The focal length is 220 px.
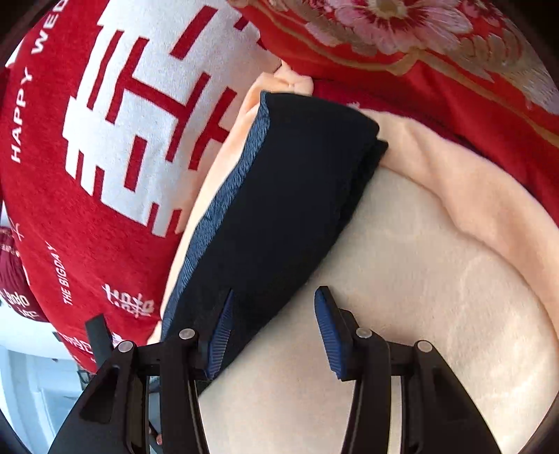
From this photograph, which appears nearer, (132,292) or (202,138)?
(202,138)

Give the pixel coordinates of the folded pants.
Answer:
(279, 195)

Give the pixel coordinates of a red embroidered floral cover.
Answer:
[419, 42]

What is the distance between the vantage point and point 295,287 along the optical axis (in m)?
0.134

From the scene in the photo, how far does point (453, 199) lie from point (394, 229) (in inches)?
1.36

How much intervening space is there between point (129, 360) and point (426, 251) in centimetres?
13.0

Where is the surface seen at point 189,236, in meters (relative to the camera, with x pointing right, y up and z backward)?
(-0.130, 0.002, -0.304)

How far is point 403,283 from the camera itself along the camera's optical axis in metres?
0.086

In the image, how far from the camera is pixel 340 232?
11.8cm

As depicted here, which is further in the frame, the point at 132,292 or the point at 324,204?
the point at 132,292

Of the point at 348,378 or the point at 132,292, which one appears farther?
the point at 132,292

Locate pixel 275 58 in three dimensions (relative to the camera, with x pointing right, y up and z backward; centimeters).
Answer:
(-0.2, 20.1, -17.9)

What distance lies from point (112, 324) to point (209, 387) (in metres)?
0.500

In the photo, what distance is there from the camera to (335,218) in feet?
0.383

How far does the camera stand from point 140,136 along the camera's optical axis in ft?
0.645

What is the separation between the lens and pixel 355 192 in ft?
0.356

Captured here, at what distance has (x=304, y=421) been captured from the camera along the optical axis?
0.364ft

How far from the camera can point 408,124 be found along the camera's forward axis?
8.4 centimetres

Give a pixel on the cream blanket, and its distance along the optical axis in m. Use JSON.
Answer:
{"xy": [419, 296], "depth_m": 0.078}

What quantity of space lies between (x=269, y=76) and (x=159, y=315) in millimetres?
560
